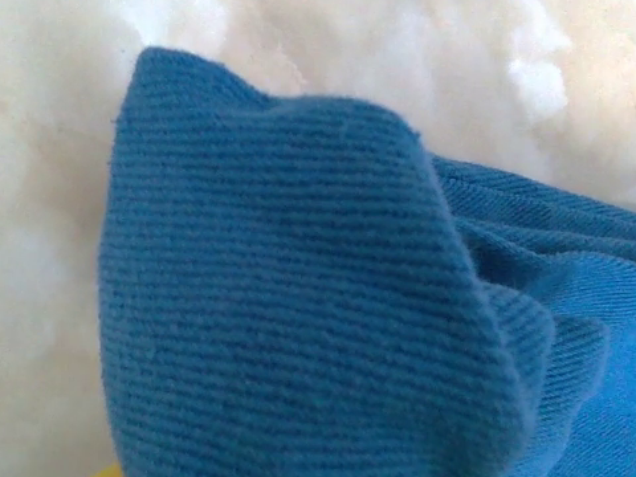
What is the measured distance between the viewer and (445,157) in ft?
0.415

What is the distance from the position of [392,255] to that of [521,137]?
90 mm

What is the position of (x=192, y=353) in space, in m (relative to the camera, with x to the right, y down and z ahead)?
(-0.015, 0.013, 0.059)

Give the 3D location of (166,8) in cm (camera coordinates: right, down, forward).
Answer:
(-2.7, -4.0, 9.1)

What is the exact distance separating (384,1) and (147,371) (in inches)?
3.43

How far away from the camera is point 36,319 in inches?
3.71

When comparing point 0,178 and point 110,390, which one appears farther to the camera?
point 0,178

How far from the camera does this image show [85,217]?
0.308ft

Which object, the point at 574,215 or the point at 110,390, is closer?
the point at 110,390

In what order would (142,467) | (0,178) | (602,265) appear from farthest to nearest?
(602,265)
(0,178)
(142,467)

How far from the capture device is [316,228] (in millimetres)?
63

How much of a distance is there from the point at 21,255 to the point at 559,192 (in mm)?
127

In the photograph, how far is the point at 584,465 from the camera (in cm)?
16.8

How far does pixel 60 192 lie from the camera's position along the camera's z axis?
9.1 centimetres

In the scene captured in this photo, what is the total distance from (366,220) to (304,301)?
0.039 feet

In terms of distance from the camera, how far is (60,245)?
0.305ft

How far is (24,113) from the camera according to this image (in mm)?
85

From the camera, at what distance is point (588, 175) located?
0.491ft

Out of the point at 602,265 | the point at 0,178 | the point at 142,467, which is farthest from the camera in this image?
the point at 602,265

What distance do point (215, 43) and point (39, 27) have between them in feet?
0.098

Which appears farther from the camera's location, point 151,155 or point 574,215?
point 574,215

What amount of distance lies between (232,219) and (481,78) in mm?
84

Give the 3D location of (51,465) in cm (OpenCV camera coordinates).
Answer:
(-5.7, 4.8, 10.3)
